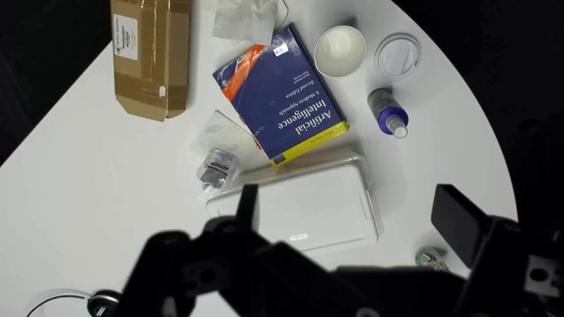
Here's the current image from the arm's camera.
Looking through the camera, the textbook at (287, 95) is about 64.8 cm away.
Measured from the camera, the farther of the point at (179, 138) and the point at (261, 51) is the point at (179, 138).
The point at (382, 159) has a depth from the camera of 74.1 cm.
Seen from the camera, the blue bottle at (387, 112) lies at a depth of 54.1 cm.
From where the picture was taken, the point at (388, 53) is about 61.8 cm away.
